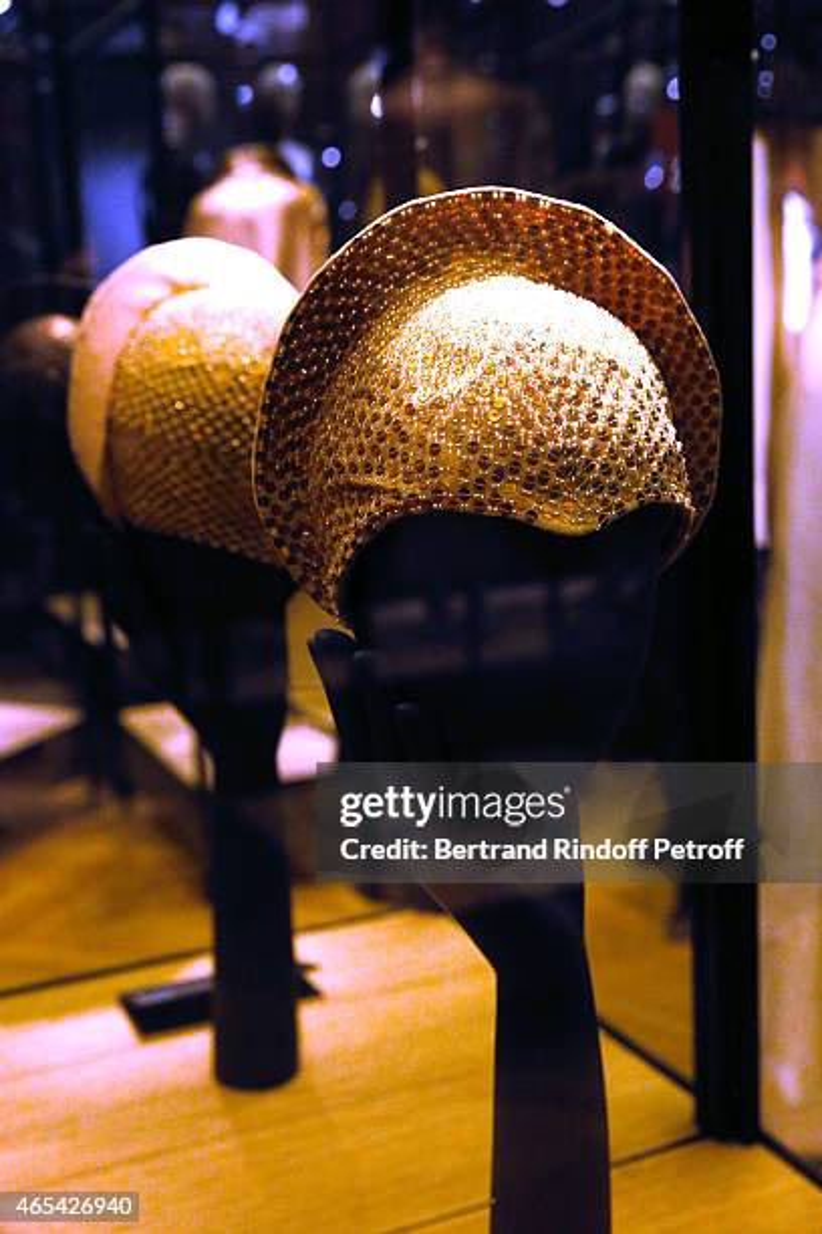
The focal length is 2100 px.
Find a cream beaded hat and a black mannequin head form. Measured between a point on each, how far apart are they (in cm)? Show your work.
Cream beaded hat: pixel (178, 392), depth ≈ 132.9 cm
Black mannequin head form: pixel (508, 630), depth ≈ 131.9 cm
Difference across the image ≈ 25.7 cm
Depth difference = 132.9 − 131.9 = 1.0 cm
Distance = √(difference across the image² + depth difference²) = √(25.7² + 1.0²) = 25.7 cm
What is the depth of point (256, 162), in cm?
168.1
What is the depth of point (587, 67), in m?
1.55
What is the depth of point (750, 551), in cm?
136.4
